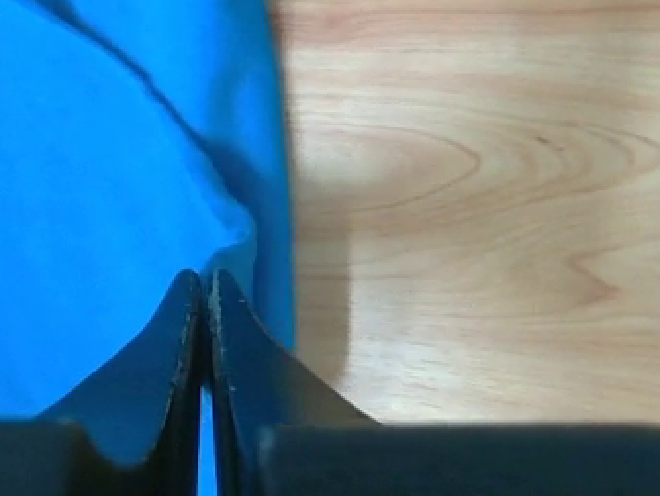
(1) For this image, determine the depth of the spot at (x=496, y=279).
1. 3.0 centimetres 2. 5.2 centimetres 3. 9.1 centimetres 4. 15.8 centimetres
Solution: 4.
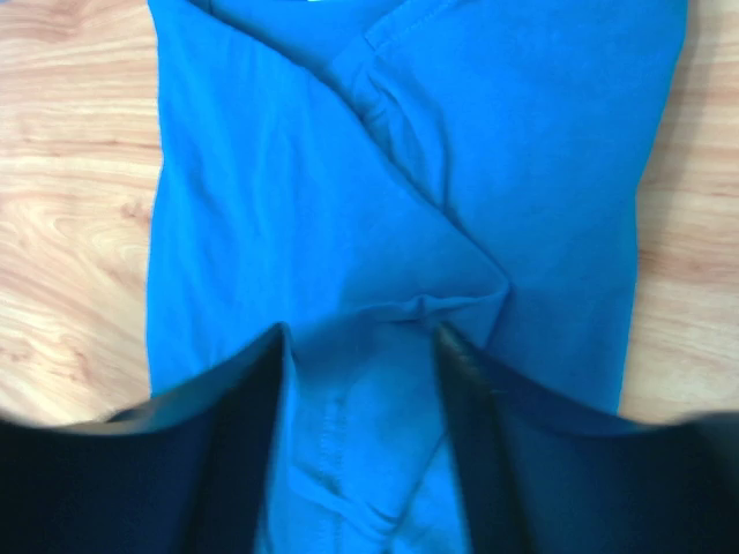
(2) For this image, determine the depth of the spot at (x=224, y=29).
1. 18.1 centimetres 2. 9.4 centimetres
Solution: 1.
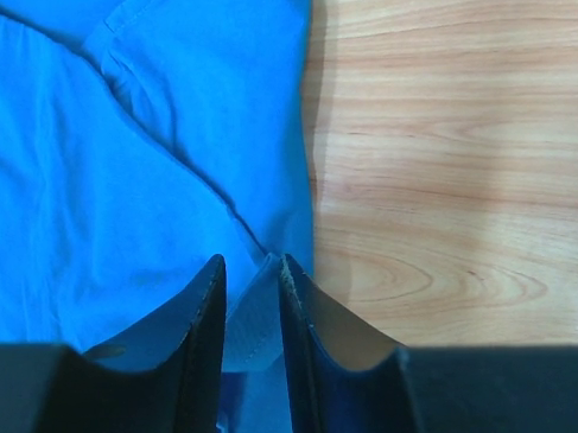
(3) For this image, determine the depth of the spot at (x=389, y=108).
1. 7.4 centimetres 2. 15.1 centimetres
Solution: 2.
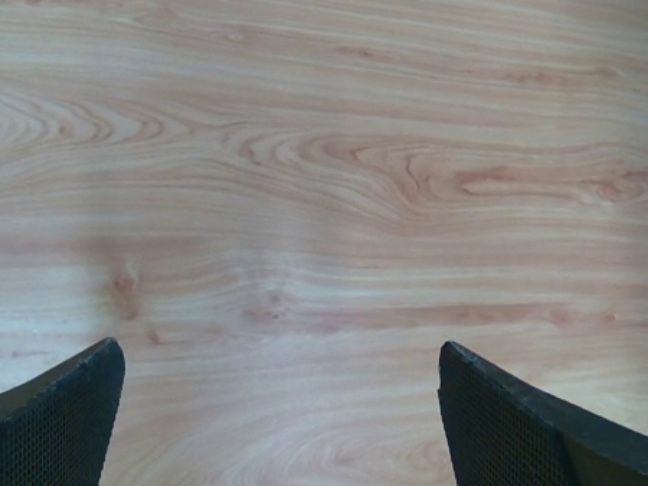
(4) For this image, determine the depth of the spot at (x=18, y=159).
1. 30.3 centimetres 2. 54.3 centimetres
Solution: 1.
